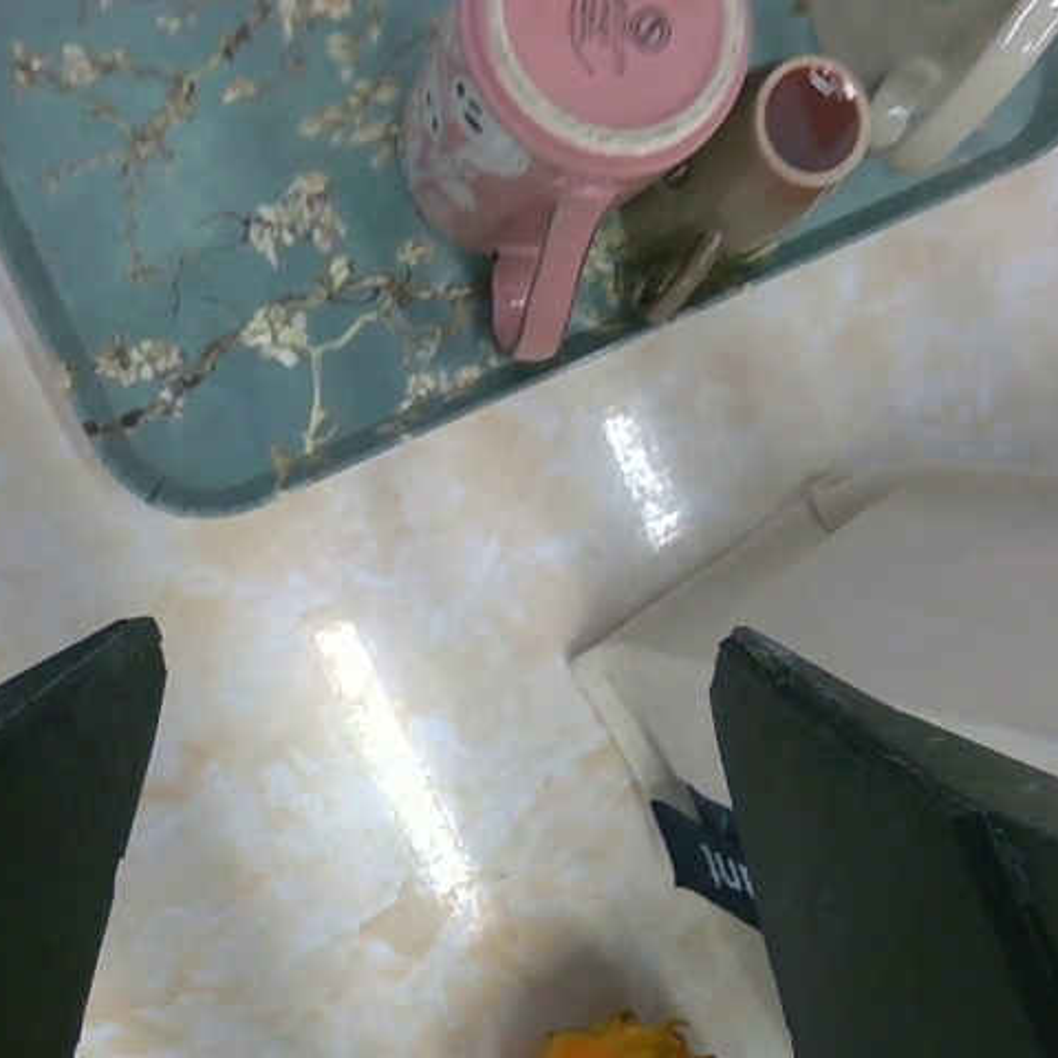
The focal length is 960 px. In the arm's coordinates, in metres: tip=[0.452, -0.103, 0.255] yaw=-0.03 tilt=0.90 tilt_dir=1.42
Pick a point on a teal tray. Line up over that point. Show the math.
Teal tray: pixel (208, 241)
Going straight down, the gripper lands at: (341, 593)
Gap right in the picture ~ -0.051 m
Gap up in the picture ~ 0.134 m
Picture right, in the arm's axes = (cos(yaw), sin(yaw)) = (cos(-0.03), sin(-0.03)) = (1.000, -0.030)
Picture up, in the arm's axes = (-sin(yaw), cos(yaw)) = (0.030, 1.000)
Move = gap right * picture right + gap up * picture up = -0.051 * (1.000, -0.030) + 0.134 * (0.030, 1.000) = (-0.047, 0.136) m
Target = tip + move = (0.452, -0.103) + (-0.047, 0.136) = (0.405, 0.033) m
Distance to move = sqrt((-0.047)**2 + 0.136**2) = 0.144 m
Lined up already (within 0.02 m)? 0.144 >= 0.02, so no
